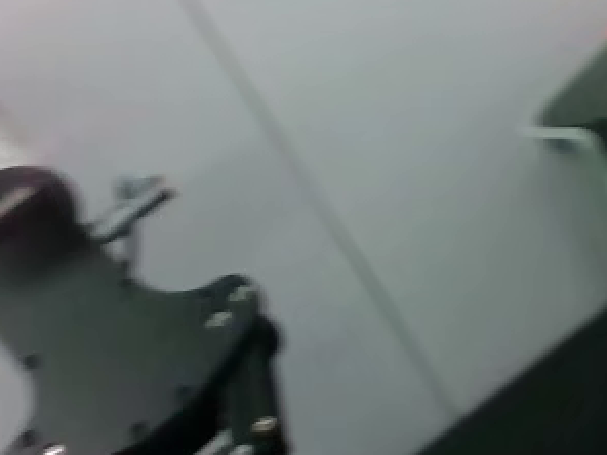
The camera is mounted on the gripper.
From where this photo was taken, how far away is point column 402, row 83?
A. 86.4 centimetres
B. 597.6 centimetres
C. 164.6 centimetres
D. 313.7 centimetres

A

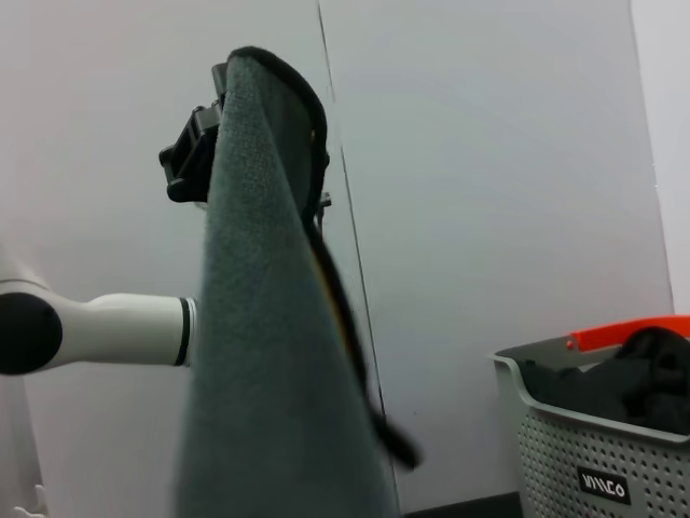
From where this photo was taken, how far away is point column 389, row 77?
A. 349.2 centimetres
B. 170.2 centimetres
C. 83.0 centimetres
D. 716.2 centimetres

C

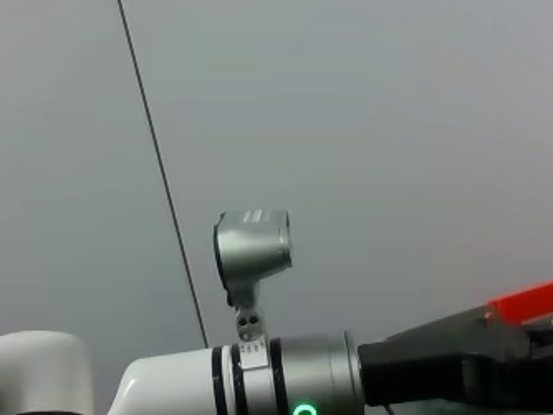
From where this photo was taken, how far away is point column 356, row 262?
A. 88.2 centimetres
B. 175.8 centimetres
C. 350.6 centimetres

A

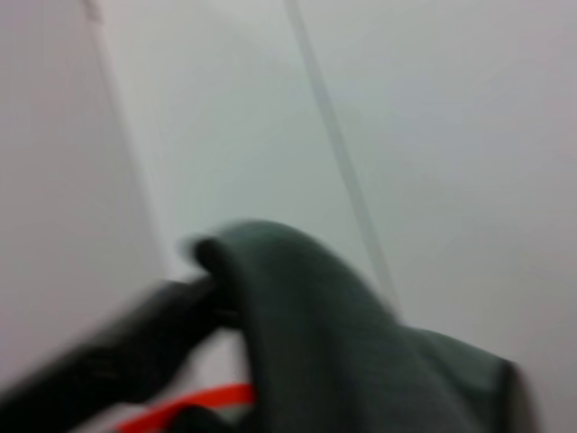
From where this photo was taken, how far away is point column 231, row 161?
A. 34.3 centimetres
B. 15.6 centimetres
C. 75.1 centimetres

C

